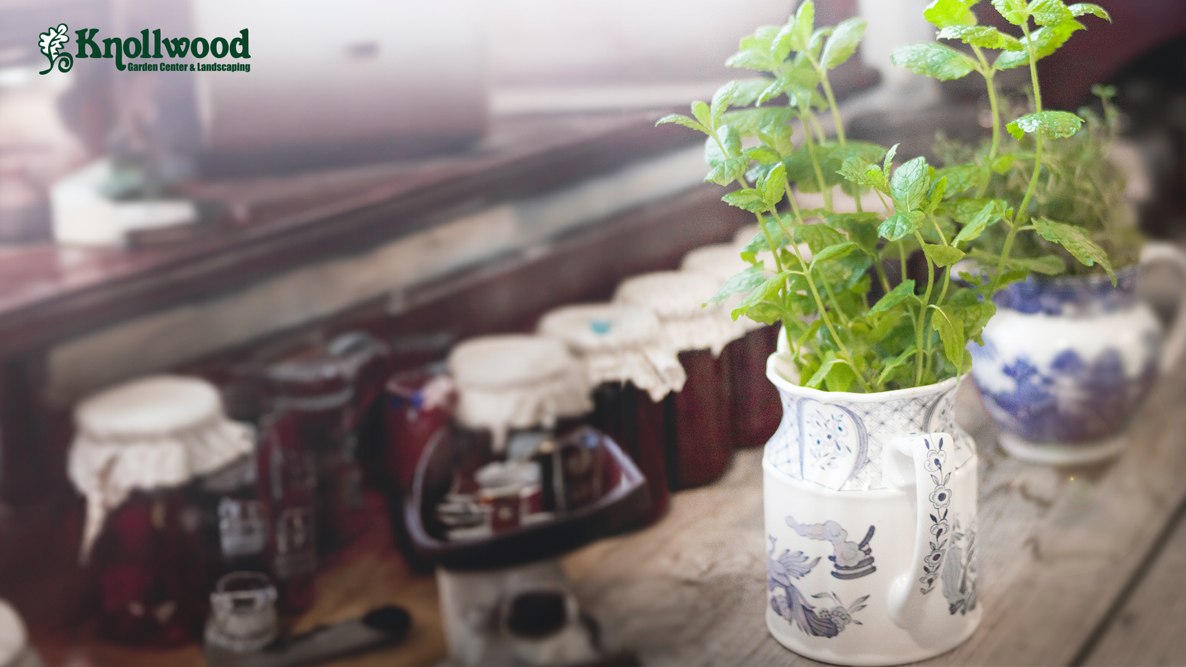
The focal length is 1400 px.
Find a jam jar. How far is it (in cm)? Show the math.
Position in the image: (151, 502)
Endpoints: (144, 642), (155, 377)
Span in pixels = sqrt((155 - 144)^2 + (642 - 377)^2) = 265 px
True span ≈ 13.0 cm
Distance from the camera = focal length * true span / span in pixels = 1400 * 13.0 / 265 = 68.7 cm
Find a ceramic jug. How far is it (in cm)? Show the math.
Position in the image: (870, 524)
Endpoints: (858, 395), (881, 664)
Span in pixels = sqrt((881 - 858)^2 + (664 - 395)^2) = 270 px
True span ≈ 13.4 cm
Distance from the camera = focal length * true span / span in pixels = 1400 * 13.4 / 270 = 69.5 cm
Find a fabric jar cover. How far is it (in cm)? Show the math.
Position in the image: (147, 441)
Endpoints: (71, 477), (221, 406)
Span in pixels = sqrt((221 - 71)^2 + (477 - 406)^2) = 166 px
True span ≈ 8.0 cm
Distance from the camera = focal length * true span / span in pixels = 1400 * 8.0 / 166 = 67.5 cm
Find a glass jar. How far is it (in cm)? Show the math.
Position in the image: (700, 365)
Endpoints: (676, 271), (710, 480)
Span in pixels = sqrt((710 - 676)^2 + (480 - 271)^2) = 212 px
True span ≈ 11.7 cm
Distance from the camera = focal length * true span / span in pixels = 1400 * 11.7 / 212 = 77.3 cm
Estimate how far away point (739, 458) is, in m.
0.788
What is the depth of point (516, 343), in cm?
73.4
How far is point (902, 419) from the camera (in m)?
0.681
